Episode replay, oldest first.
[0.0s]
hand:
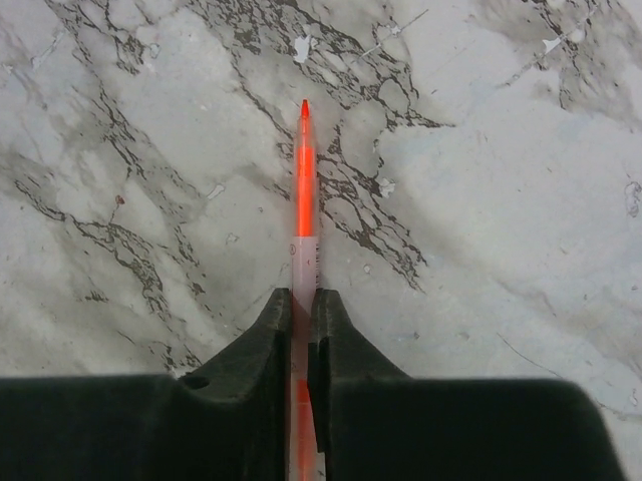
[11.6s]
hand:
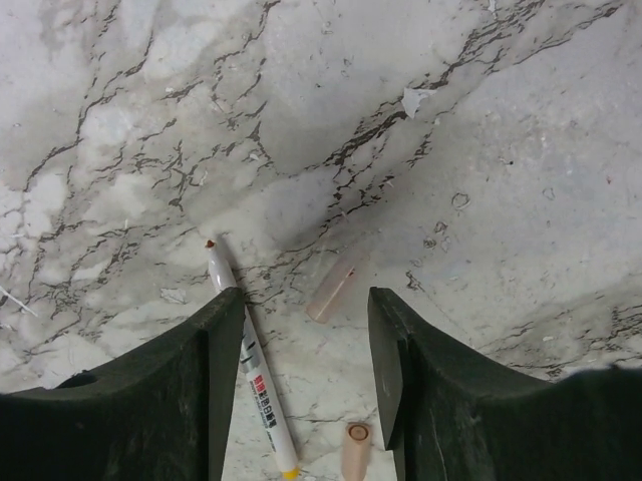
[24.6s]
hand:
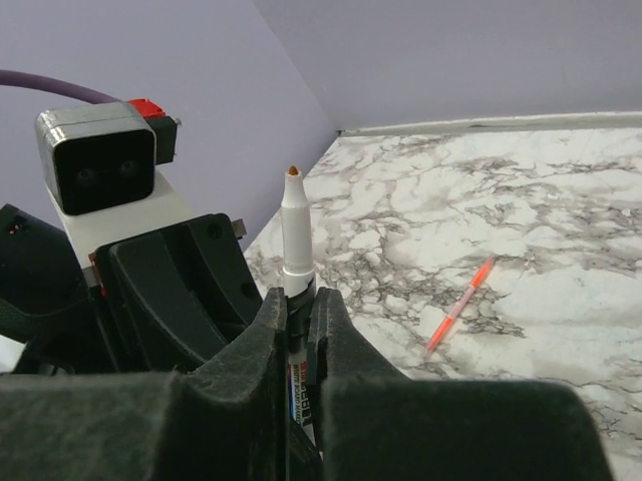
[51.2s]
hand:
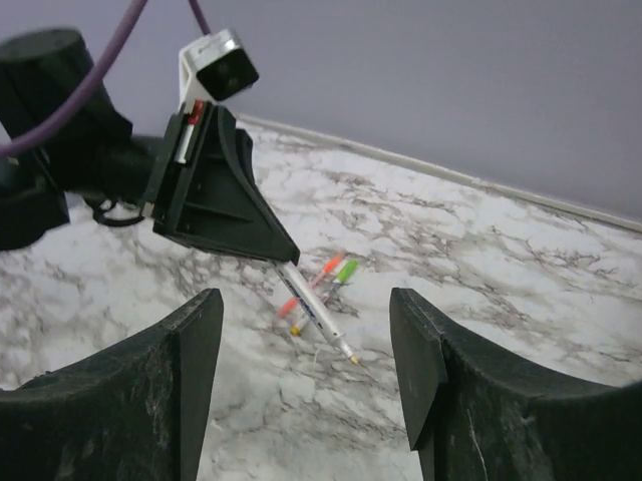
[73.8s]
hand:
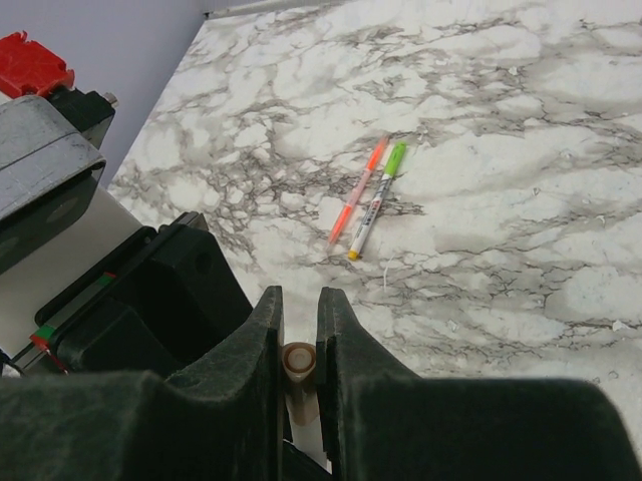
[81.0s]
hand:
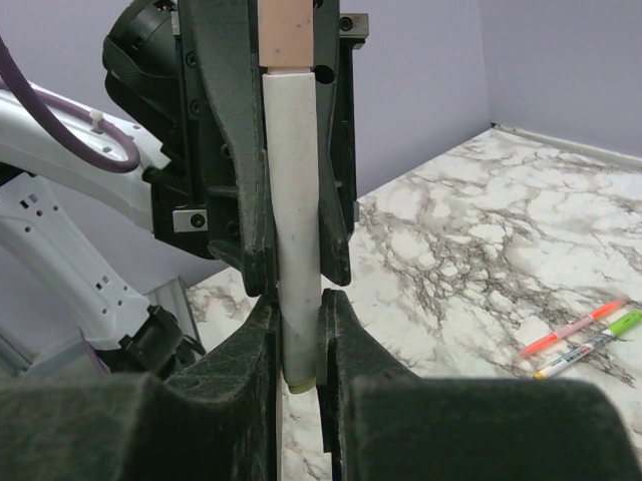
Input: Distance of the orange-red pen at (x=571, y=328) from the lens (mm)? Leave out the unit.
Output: 474
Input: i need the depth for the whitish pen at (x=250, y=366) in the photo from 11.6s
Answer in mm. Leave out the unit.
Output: 182
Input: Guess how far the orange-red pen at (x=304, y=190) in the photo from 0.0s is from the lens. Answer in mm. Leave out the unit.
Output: 148
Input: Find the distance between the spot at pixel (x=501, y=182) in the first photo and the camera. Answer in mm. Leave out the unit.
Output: 151
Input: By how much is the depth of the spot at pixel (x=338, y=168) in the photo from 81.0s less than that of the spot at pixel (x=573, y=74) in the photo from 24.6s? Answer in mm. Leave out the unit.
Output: 408
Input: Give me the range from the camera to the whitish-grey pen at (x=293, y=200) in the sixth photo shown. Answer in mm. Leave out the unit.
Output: 114
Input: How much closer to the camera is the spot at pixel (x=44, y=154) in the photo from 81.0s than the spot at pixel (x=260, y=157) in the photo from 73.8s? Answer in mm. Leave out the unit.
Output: 267
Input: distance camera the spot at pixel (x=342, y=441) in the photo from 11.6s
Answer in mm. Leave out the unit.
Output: 209
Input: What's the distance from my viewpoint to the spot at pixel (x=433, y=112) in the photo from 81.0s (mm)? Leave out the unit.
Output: 903
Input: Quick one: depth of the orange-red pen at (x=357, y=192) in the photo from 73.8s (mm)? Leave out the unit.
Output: 478
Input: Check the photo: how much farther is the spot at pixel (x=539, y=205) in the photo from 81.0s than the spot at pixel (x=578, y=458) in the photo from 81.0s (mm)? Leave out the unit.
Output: 636
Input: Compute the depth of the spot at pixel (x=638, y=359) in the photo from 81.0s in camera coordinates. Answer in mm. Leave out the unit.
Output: 429
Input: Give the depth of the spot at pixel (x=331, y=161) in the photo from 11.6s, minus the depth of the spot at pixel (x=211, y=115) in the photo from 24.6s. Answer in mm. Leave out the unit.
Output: -665
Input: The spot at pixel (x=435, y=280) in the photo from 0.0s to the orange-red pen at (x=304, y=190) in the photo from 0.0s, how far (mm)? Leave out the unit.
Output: 56
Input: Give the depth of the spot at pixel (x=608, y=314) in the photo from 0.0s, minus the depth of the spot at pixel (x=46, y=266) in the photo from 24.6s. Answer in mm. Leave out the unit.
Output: -81
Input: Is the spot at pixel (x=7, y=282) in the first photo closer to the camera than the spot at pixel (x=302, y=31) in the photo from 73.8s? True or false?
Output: True
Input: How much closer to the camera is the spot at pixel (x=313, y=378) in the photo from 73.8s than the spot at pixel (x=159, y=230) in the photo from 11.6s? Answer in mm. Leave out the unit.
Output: 97
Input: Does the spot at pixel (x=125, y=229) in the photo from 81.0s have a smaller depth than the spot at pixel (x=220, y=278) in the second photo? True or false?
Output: False
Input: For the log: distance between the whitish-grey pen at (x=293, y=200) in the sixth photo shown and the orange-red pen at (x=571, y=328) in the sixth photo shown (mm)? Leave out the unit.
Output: 472
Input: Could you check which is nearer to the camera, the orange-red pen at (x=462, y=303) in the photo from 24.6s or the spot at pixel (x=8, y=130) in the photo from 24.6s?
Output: orange-red pen at (x=462, y=303) in the photo from 24.6s
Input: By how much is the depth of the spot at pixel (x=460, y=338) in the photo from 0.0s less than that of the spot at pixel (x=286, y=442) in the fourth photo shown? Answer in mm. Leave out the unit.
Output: 288
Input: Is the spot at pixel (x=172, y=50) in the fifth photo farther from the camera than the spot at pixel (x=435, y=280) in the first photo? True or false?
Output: True
